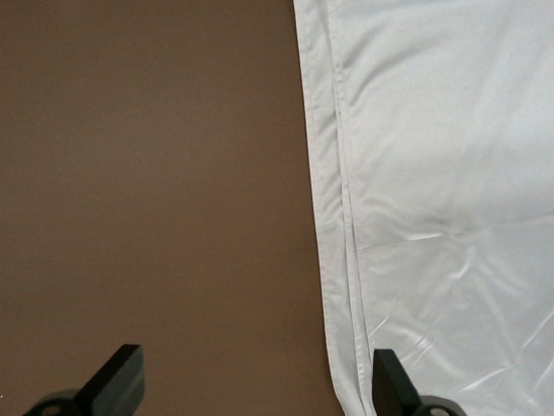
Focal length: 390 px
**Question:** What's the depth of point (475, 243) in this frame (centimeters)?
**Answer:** Roughly 56.9 centimeters from the viewpoint.

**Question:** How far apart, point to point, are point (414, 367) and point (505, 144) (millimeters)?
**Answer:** Somewhere around 360 millimeters.

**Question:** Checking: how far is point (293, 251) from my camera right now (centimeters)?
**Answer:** Its depth is about 57.5 centimeters.

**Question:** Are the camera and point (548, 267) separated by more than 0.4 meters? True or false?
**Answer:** true

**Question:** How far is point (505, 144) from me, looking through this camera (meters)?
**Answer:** I'd say 0.548 meters.

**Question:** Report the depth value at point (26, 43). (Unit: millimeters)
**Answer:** I'd estimate 536 millimeters.

